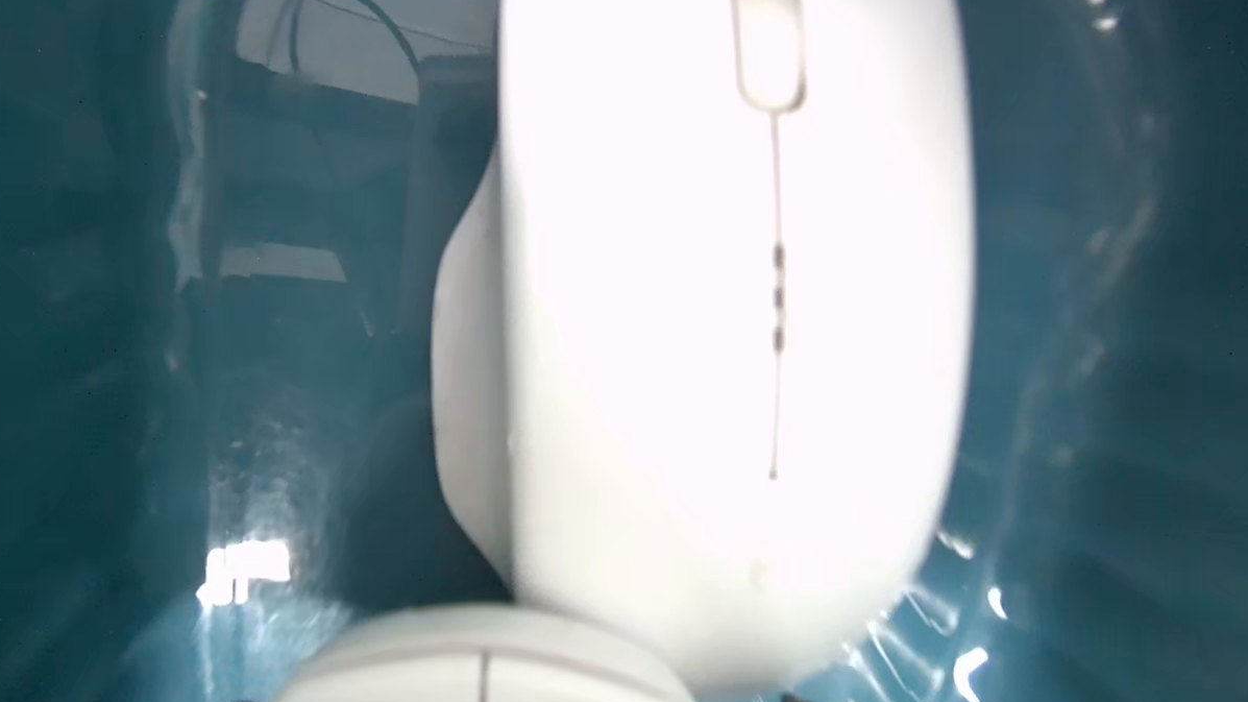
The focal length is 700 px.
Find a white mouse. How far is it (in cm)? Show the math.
Position in the image: (733, 64)
Edge pixels: (499, 246), (972, 263)
Size in pixels = sqrt((972 - 499)**2 + (263 - 246)**2) = 473 px
Actual size ~ 5.8 cm
Depth = focal length * actual size / size in pixels = 700 * 5.8 / 473 = 8.6 cm
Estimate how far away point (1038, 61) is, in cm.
9.7
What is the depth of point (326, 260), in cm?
10.0
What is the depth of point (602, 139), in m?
0.08
